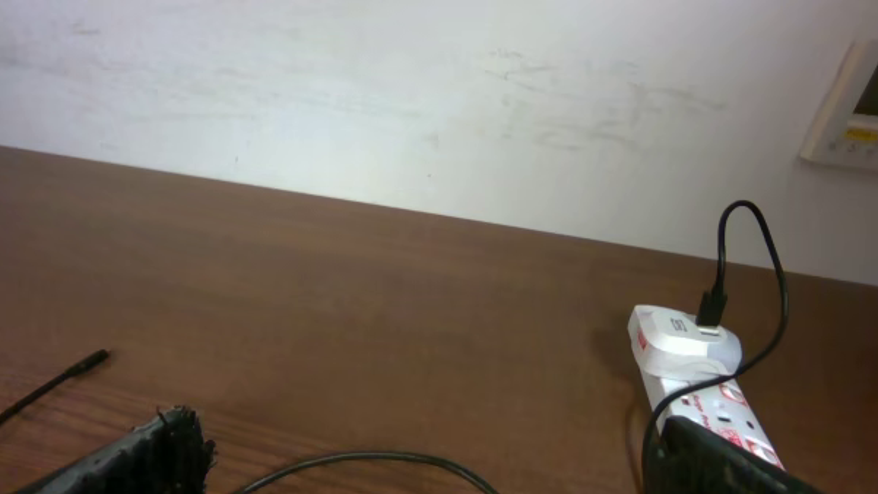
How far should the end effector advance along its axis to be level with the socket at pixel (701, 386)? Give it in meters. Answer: 0.200 m
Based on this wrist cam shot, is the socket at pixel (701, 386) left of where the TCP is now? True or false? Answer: False
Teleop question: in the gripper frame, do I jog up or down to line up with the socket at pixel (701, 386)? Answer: Down
